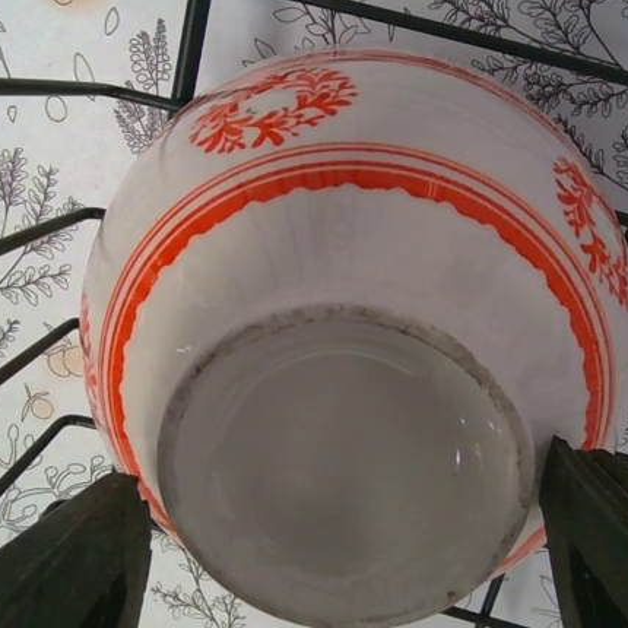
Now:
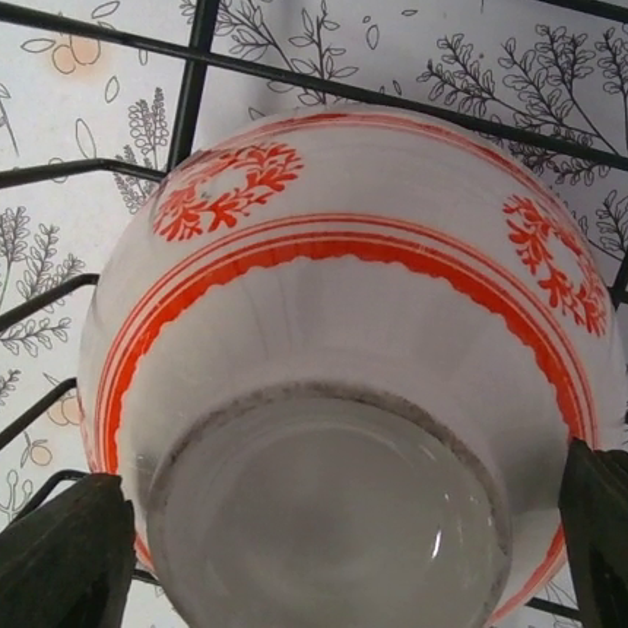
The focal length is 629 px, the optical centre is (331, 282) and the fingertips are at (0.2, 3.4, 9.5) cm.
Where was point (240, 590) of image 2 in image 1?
[245, 514]
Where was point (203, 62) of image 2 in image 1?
out of view
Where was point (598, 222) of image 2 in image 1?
[615, 156]
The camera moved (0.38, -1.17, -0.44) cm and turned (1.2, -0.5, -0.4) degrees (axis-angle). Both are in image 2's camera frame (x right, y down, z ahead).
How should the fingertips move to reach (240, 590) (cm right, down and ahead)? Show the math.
Match in image 1: (245, 514)
Lens distortion: small
Without the rotation = (245, 514) rotated by (-1.2, 0.5, 0.4) degrees = (248, 528)
Disparity in y = 528 - 590 = -62 px
Pixels from centre = 528 - 282 = 246 px
Depth = (focal length * move down - pixels from centre * move ahead) / disparity = (629 * (-1.17) - 246 * (-0.44)) / (-62) = (-735.93 - (-108.24)) / (-62) = -627.69 / (-62) = 10.1 cm
Right of the camera = (x - centre x) * depth / focal length = (240 - 331) * 10.1 / 629 = -1.5 cm
Down from the camera = (y - centre y) * depth / focal length = (590 - 282) * 10.1 / 629 = 4.9 cm
From the fingertips = (right, down, depth) - fingertips = (-1.5, 4.9, 10.1) - (0.2, 3.4, 9.5) = (-1.7, 1.5, 0.6) cm
If I closed now, would that point be between the fingertips? maybe
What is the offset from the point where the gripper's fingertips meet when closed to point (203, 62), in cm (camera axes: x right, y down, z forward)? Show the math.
Match in image 1: out of view, so can't triangulate
Estimated depth ≈ 14.5 cm
Right of the camera = (x - centre x) * depth / focal length = (203 - 331) * 14.5 / 629 = -3.0 cm
Down from the camera = (y - centre y) * depth / focal length = (62 - 282) * 14.5 / 629 = -5.1 cm
From the fingertips = (right, down, depth) - fingertips = (-3.0, -5.1, 14.5) - (0.2, 3.4, 9.5) = (-3.2, -8.5, 5.0) cm
If I closed now, would that point be between the fingertips? no
